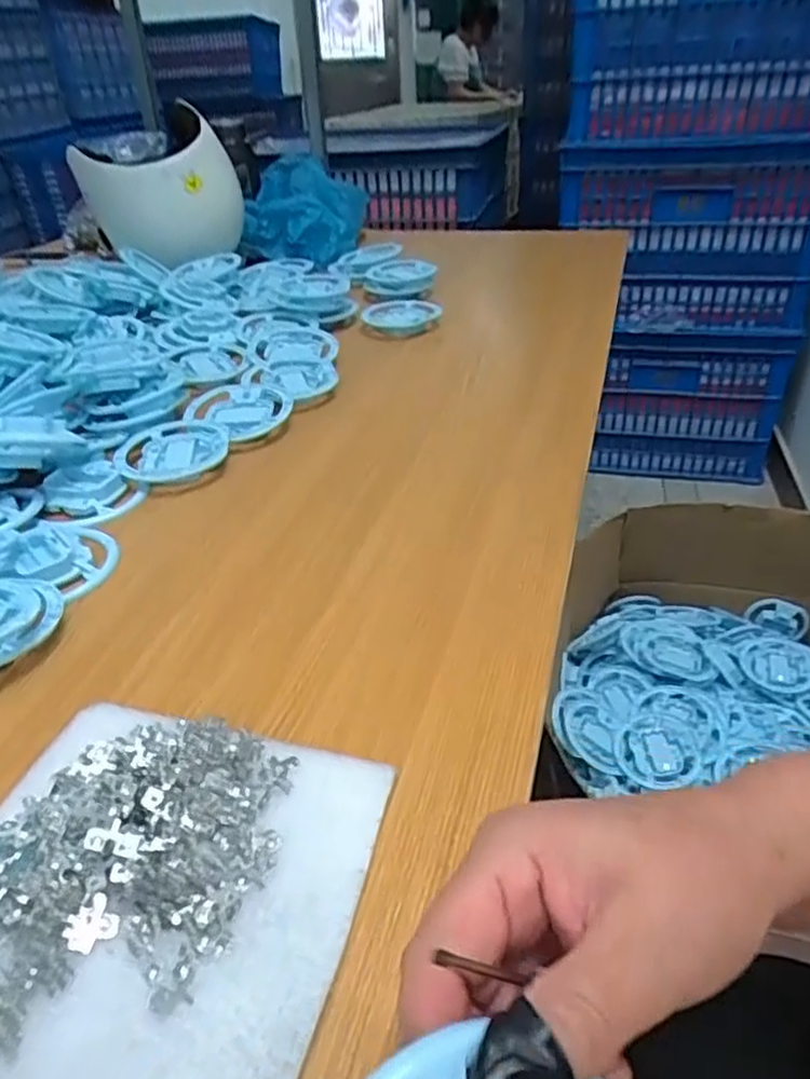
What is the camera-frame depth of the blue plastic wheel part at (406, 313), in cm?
95.2
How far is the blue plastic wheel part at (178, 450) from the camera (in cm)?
66.4
